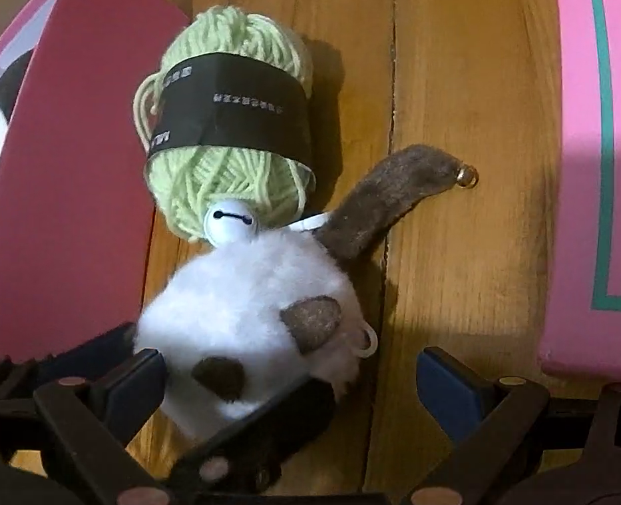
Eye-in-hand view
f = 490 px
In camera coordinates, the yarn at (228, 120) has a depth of 18.8 cm.
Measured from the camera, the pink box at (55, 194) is 25.4 cm away.
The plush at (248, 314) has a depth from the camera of 15.5 cm.
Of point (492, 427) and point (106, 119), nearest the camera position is point (492, 427).
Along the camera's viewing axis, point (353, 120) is 23.7 cm out.
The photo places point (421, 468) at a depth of 17.3 cm.
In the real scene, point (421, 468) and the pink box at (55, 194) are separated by 23.5 cm, point to point.
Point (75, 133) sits 26.9 cm from the camera.
